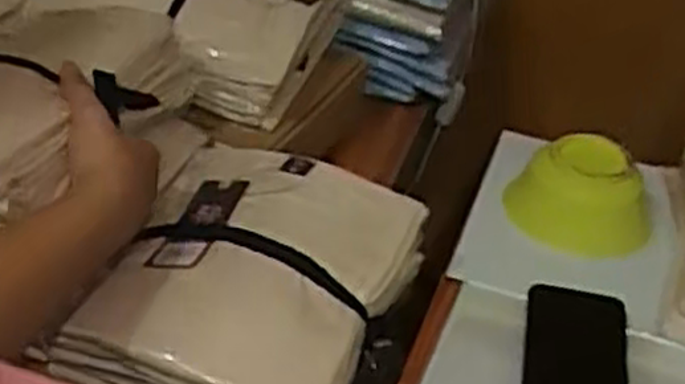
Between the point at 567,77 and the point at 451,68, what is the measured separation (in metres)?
0.229

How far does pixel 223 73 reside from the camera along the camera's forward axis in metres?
0.866

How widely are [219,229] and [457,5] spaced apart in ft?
1.582

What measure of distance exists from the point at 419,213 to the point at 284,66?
0.639 feet

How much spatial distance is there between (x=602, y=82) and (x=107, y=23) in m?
0.663

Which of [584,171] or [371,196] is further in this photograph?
[584,171]

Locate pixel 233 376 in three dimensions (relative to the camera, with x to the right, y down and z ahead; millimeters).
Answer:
(-75, 128, 661)

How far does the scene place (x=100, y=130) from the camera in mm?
686

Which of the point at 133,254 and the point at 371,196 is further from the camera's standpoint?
the point at 371,196

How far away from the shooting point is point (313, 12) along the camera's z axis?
96.4 cm

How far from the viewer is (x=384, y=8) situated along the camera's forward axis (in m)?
1.043

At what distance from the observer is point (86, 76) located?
73.6 centimetres

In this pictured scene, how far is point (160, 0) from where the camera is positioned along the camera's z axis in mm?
945

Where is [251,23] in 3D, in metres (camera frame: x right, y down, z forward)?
(-0.085, -0.157, 0.903)

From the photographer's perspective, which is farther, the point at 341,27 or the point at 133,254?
the point at 341,27

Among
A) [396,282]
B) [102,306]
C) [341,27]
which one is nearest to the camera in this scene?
[102,306]

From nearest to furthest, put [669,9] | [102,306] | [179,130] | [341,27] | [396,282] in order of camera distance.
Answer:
[102,306] → [396,282] → [179,130] → [341,27] → [669,9]

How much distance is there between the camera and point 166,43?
2.643 ft

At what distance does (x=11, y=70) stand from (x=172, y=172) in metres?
0.171

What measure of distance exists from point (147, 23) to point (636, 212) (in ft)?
1.562

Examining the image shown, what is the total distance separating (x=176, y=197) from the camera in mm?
829

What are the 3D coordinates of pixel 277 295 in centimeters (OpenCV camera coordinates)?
(-4.7, 7.6, 70.2)

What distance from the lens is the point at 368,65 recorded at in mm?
1054
